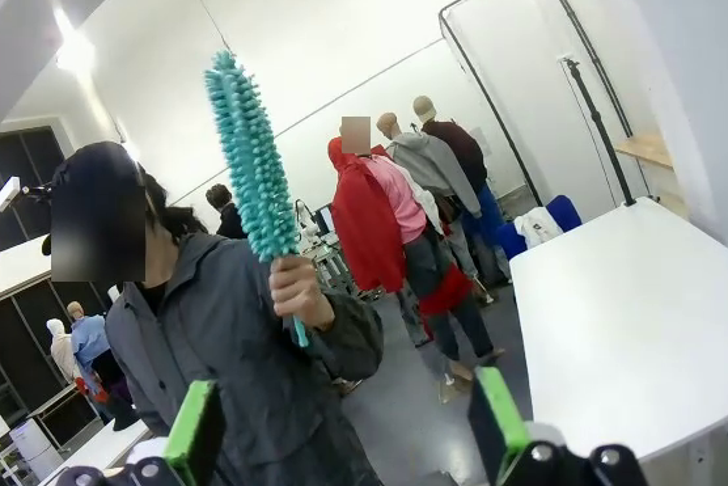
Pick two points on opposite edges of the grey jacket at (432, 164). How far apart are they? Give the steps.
Physical span ≈ 73.0 cm
Endpoints: (400, 134), (479, 208)
Span in the image = √((479 - 400)² + (208 - 134)²) = 108 px
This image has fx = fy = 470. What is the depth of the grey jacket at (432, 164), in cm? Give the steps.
Depth = focal length × physical span / span in the image = 470 × 73.0 / 108 = 317.7 cm
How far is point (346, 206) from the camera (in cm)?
236.0
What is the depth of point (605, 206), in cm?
314.8
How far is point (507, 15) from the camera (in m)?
2.958
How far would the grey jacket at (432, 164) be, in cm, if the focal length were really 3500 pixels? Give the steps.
Depth = focal length × physical span / span in the image = 3500 × 73.0 / 108 = 2365.7 cm
